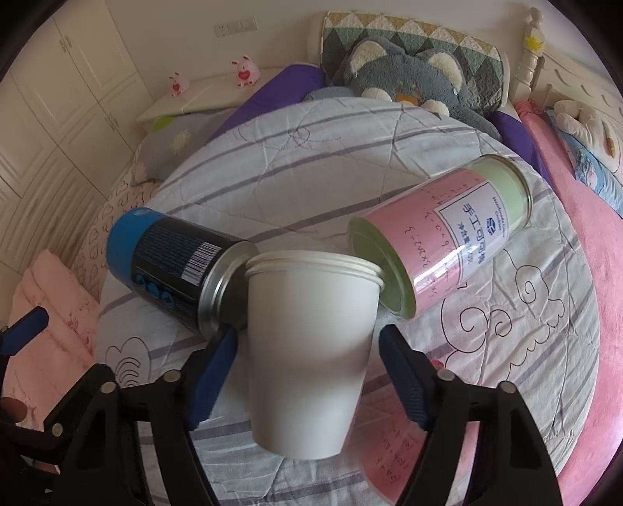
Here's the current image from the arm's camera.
Q: Estimate the distance between the camera and the spot at pixel 291,275. Round it.
A: 4 in
Q: Along the camera's viewing axis, how much farther is the spot at pixel 232,120 than the spot at pixel 366,452? Round it.
A: 16 in
Q: What's the straight distance from the spot at pixel 131,276 over to the spot at pixel 232,120? Round it.
A: 22 in
Q: What's the range from the camera to the spot at pixel 147,212? Round it.
A: 6 in
Q: Tell me which of the spot at pixel 131,276 and the spot at pixel 229,127 sits nearer to the lens.
A: the spot at pixel 131,276
